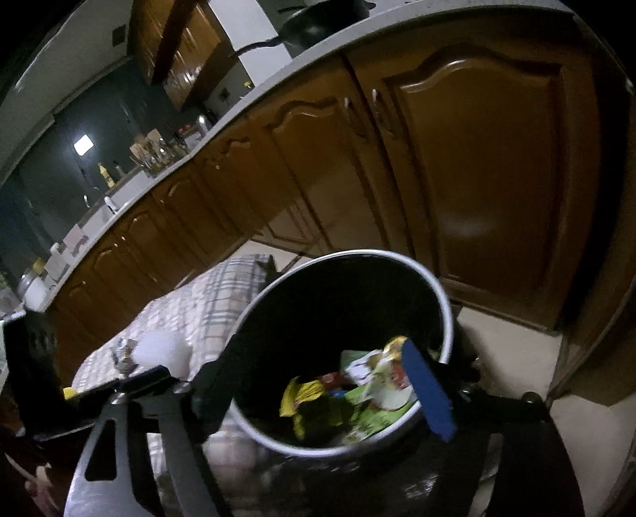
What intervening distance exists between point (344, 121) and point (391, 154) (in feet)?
0.452

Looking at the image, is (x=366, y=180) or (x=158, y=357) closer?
(x=158, y=357)

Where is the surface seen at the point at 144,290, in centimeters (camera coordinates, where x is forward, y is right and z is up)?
(132.9, -119.0, -11.3)

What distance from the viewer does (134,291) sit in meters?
1.279

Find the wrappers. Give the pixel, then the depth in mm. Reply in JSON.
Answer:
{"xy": [357, 393], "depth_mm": 222}

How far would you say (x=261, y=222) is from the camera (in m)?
1.318

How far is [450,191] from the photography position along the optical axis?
0.466 meters

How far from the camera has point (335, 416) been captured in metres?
0.207

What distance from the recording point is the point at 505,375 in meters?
0.475

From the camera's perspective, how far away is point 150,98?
1.379m

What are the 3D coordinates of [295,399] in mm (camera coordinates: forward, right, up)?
(210, -26, -119)

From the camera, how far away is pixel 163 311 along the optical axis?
0.424 m

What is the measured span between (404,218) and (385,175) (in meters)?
0.129

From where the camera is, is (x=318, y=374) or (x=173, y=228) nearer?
(x=318, y=374)

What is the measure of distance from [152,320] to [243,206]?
1024 mm

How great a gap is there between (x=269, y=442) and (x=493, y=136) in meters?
0.524

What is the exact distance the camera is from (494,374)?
0.496 m

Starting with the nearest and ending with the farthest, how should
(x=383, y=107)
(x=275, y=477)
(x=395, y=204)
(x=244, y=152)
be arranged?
(x=275, y=477), (x=383, y=107), (x=395, y=204), (x=244, y=152)
